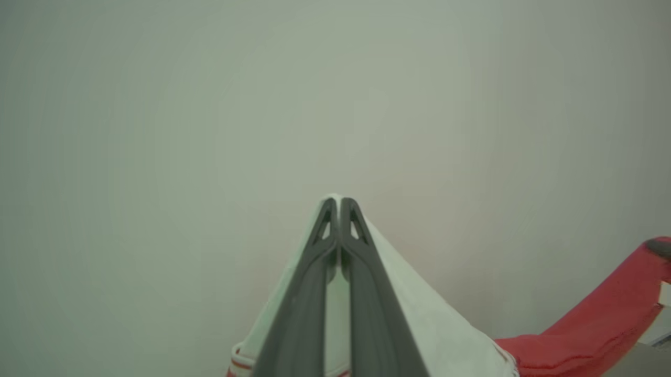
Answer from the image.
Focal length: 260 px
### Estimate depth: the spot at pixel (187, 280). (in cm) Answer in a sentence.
Measured from the camera, the spot at pixel (187, 280) is 29.2 cm away.

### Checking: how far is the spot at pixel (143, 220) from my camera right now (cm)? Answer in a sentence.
The spot at pixel (143, 220) appears at a camera distance of 27.4 cm.

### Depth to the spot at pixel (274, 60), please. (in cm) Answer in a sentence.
The range from the camera to the spot at pixel (274, 60) is 37.5 cm.

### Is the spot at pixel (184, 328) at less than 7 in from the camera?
no

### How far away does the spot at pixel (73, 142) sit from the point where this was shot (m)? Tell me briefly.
The spot at pixel (73, 142) sits 0.268 m from the camera.

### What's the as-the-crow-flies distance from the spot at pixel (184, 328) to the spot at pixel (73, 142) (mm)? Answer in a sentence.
In the real scene, the spot at pixel (184, 328) and the spot at pixel (73, 142) are separated by 243 mm, point to point.

